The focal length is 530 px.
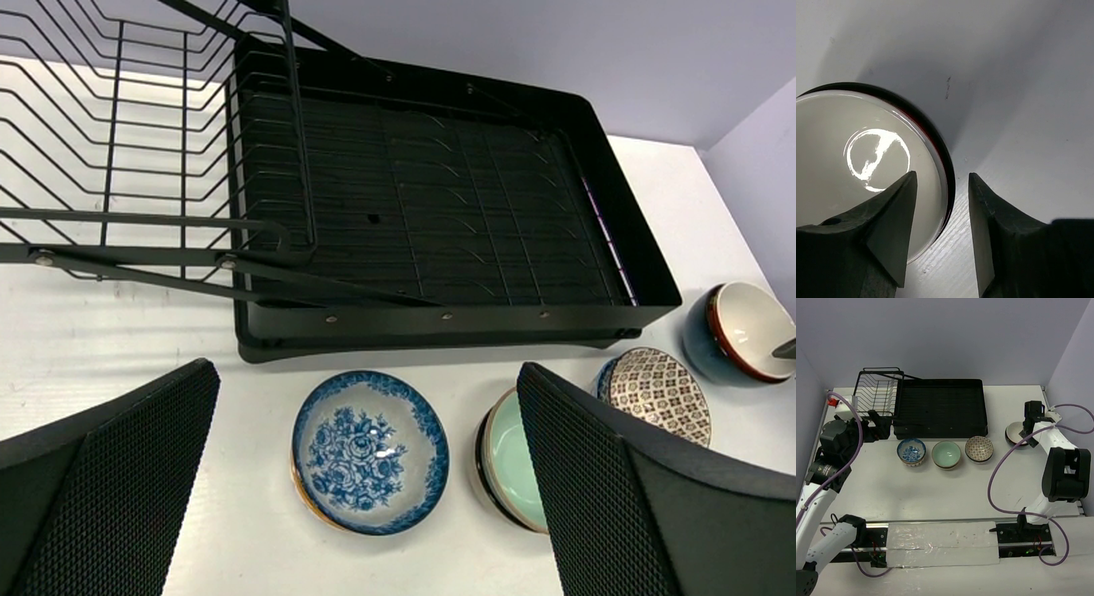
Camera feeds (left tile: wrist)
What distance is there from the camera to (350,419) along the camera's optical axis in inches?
16.55

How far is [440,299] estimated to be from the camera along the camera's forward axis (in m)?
0.518

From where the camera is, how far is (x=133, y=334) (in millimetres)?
422

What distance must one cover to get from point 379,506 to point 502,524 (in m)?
0.131

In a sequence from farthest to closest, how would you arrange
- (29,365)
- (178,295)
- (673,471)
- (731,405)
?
(731,405) > (178,295) > (29,365) > (673,471)

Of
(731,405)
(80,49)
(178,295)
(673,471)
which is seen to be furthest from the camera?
(731,405)

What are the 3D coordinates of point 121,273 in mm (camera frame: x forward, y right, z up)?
(299, -160, 14)

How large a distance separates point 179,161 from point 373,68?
21.7cm

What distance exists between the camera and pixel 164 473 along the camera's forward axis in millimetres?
114

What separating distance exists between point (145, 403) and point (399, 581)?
14.32 inches

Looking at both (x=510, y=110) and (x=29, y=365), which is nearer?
(x=29, y=365)

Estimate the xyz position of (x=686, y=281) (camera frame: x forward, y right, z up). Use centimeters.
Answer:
(70.1, 38.2, 2.1)

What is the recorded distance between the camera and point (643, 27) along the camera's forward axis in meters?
0.638

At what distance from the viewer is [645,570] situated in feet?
0.255

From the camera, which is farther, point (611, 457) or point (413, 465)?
point (413, 465)

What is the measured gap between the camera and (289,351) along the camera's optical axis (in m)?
0.428

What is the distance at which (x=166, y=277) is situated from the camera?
0.316 meters

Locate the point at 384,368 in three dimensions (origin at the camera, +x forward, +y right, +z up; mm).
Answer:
(488, -13, -66)

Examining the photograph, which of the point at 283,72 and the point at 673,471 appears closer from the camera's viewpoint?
the point at 673,471

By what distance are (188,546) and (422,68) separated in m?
0.489

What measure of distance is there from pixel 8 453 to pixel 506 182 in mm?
598

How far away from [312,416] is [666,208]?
626mm

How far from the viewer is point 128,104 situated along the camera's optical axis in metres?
0.523
